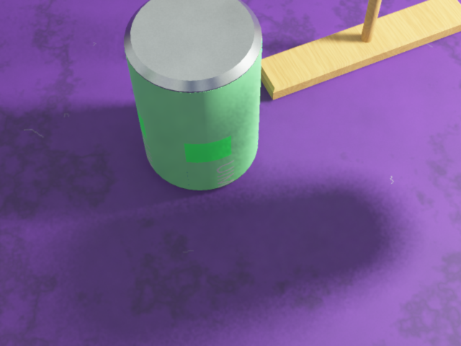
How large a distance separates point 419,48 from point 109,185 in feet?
0.794

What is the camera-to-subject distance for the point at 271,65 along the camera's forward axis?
49.1cm

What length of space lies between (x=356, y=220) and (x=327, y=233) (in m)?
0.020

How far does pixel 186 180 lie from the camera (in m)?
0.440

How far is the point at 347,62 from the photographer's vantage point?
49.2 centimetres

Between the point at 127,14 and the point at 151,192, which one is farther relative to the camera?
the point at 127,14

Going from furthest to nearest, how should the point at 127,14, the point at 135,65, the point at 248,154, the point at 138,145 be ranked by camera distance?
the point at 127,14
the point at 138,145
the point at 248,154
the point at 135,65

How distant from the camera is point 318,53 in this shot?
19.53 inches

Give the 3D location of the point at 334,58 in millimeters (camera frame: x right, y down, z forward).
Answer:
(72, -79, 494)

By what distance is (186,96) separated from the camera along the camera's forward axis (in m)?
0.366

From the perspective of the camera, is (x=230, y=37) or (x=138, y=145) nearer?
(x=230, y=37)

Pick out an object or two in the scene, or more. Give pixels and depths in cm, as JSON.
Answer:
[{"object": "can", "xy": [197, 88], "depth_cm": 36.2}]

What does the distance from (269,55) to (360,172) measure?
0.113 meters

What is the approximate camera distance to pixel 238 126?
404mm

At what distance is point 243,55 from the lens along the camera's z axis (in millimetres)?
369

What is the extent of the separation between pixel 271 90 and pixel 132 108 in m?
0.096

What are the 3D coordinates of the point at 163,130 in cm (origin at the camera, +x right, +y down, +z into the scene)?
(-3.8, -2.4, 40.0)

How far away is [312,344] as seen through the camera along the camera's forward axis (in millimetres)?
402
